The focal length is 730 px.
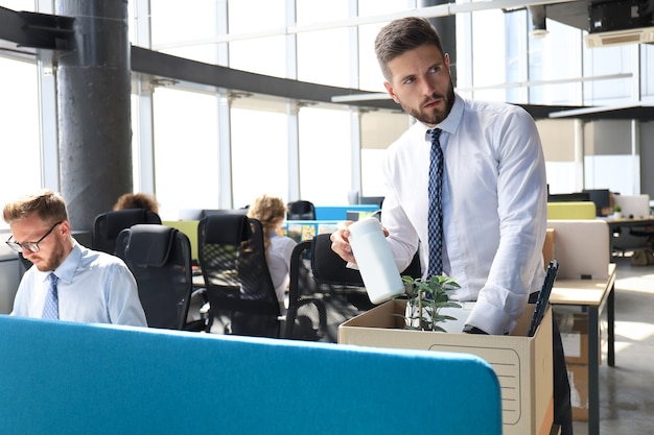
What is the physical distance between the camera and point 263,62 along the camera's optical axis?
1120 cm

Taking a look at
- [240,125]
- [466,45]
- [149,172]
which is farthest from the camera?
[466,45]

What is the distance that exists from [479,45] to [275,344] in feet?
46.0

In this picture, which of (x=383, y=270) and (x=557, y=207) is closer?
(x=383, y=270)

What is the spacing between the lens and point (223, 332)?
399 cm

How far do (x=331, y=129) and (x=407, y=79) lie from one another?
11419 mm

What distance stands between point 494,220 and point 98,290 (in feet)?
4.39

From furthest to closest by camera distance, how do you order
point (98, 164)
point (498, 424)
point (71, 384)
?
point (98, 164) → point (71, 384) → point (498, 424)

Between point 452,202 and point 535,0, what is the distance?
4.76m

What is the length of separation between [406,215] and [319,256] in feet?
3.91

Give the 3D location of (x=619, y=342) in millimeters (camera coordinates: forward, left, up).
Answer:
(5766, -2314, -993)

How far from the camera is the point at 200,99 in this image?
10.3 m

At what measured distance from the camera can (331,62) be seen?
1249cm

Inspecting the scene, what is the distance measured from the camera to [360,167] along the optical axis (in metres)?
13.1

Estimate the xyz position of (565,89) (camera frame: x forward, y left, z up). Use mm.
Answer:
(14844, -4870, 2621)

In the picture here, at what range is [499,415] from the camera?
835 mm

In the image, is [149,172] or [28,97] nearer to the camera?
[28,97]

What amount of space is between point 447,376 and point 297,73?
11.3m

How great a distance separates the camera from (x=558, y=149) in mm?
14984

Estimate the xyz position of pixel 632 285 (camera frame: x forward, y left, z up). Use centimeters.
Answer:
(884, -371, -83)

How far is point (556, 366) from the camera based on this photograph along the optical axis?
5.30ft

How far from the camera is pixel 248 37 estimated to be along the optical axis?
6.85m
